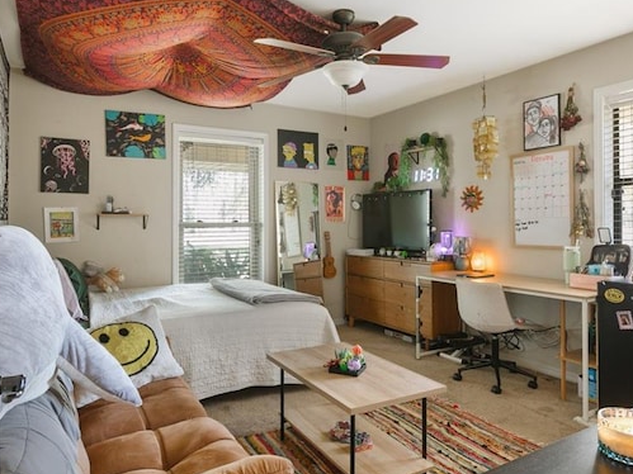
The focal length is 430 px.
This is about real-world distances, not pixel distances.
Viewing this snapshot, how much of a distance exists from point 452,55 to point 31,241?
323 centimetres

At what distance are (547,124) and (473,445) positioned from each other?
259cm

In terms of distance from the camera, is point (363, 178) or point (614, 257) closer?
point (614, 257)

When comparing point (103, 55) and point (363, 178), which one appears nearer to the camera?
point (103, 55)

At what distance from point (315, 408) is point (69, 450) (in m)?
1.69

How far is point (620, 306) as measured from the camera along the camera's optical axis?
8.55 feet

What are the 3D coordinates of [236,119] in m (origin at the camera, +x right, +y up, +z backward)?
(-0.88, 1.29, -4.65)

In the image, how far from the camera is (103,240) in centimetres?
401

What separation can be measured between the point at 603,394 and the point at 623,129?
1.91 metres

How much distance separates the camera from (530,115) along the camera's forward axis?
3692 millimetres

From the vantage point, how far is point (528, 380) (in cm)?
349

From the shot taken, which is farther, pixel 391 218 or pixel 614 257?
pixel 391 218

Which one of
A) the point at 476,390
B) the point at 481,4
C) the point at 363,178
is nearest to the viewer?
the point at 481,4

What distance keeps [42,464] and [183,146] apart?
150 inches

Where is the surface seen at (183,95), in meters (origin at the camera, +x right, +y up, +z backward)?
(-1.28, 1.36, -4.04)

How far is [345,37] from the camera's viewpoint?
2549 millimetres

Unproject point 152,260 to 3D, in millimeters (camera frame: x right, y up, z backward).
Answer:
(-1643, -234, -4253)

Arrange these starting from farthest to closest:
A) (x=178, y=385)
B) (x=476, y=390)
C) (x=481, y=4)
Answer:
(x=476, y=390)
(x=481, y=4)
(x=178, y=385)

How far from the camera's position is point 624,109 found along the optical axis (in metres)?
3.20

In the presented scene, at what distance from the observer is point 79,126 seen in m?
3.87

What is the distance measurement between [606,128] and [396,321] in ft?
8.32

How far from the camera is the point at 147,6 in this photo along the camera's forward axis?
226 centimetres

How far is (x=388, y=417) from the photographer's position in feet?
9.07
